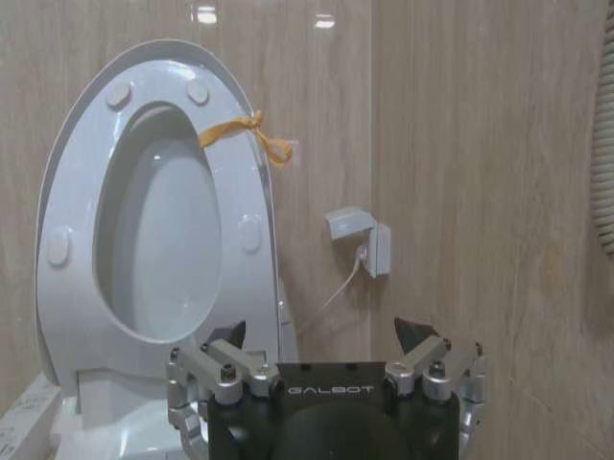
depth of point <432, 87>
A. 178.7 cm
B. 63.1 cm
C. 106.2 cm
B. 63.1 cm
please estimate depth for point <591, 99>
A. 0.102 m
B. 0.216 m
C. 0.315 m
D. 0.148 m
C. 0.315 m
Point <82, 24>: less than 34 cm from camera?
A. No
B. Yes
A. No
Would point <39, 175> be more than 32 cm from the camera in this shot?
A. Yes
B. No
A. Yes
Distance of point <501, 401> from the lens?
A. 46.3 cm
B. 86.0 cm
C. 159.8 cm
A. 46.3 cm
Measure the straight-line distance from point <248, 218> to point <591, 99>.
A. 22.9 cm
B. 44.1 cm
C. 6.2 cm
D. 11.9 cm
B. 44.1 cm
